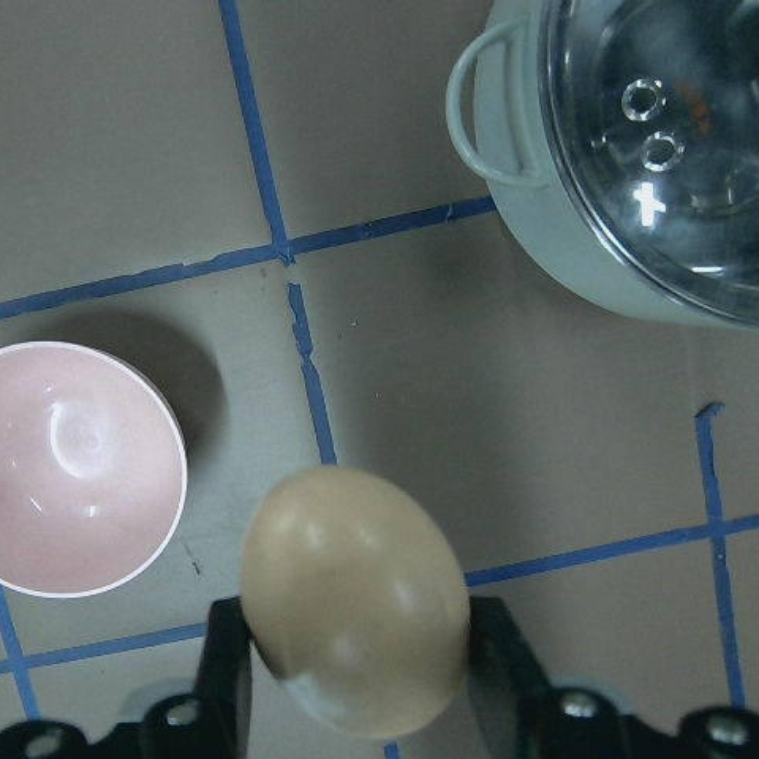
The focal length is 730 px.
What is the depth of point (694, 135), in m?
0.391
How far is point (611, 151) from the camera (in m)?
0.391
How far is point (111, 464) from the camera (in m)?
0.461
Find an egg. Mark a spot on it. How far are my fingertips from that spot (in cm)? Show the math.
Where the fingertips would meet: at (356, 645), depth: about 16.0 cm
Egg: at (353, 596), depth: about 14.7 cm
Forward = object depth - fingertip depth = 14.7 - 16.0 = -1.3 cm
Right of the fingertips: about -0.2 cm
Down from the fingertips: about -1.5 cm
Straight-line distance = sqrt(forward^2 + right^2 + down^2) = sqrt((-1.3)^2 + (-0.2)^2 + (-1.5)^2) = 2.0 cm
